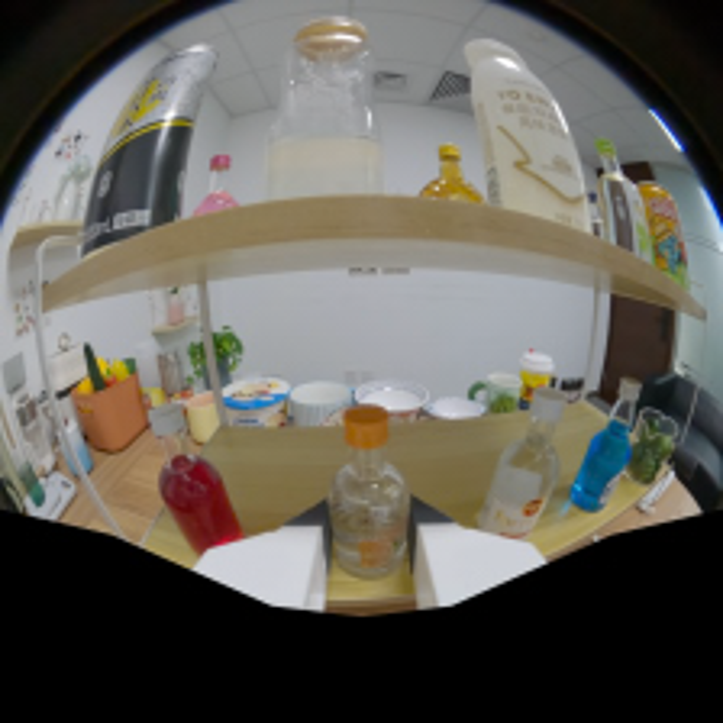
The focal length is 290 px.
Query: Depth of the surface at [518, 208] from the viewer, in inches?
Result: ~3.4 inches.
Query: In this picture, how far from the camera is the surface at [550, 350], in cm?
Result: ~206.7 centimeters.
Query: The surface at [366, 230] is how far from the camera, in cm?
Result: ~6.1 centimeters.
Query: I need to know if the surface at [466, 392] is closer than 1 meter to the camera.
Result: No.
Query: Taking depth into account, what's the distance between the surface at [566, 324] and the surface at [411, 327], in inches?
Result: ~58.3 inches.
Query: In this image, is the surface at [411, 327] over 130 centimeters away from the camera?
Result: Yes.
